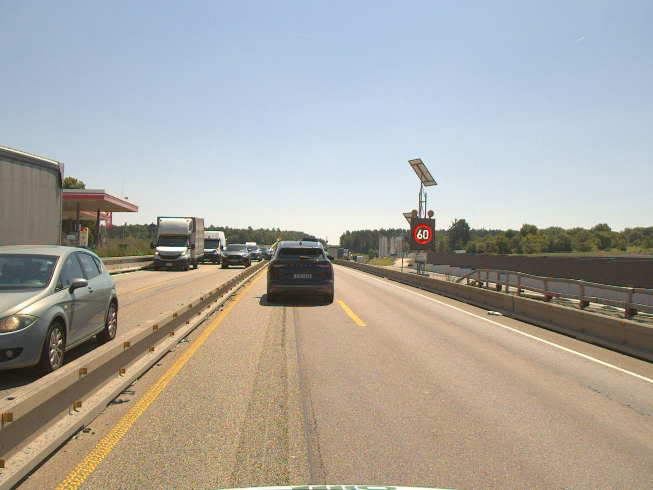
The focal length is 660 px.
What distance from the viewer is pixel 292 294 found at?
54.4ft

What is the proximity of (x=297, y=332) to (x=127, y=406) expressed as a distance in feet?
17.6

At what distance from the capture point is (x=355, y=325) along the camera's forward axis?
12520 millimetres

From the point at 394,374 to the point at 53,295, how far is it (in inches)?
166

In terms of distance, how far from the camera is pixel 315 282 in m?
16.5

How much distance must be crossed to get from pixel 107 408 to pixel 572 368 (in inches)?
226

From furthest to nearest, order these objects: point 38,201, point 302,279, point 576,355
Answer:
point 302,279 → point 38,201 → point 576,355

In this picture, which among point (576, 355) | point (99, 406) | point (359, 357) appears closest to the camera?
point (99, 406)

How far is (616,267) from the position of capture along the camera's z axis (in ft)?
248

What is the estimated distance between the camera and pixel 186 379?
7.37 meters

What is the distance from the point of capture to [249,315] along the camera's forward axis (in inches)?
563

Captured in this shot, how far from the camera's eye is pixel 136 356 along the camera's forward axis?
24.8ft

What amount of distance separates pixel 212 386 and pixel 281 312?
25.4ft

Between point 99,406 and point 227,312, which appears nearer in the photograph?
point 99,406

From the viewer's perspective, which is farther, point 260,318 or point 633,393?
point 260,318

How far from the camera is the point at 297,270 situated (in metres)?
16.5

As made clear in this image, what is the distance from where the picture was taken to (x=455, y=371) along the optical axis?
7.99 meters

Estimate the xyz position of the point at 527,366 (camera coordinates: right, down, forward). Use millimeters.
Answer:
(2569, 1486, 8530)

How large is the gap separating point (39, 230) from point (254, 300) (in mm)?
6015

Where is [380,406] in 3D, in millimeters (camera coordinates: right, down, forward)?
(513, 1462, 6303)

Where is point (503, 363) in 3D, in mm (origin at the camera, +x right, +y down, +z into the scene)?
(2342, 1488, 8794)

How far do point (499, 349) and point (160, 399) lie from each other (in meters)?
5.47

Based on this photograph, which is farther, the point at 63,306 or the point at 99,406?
the point at 63,306
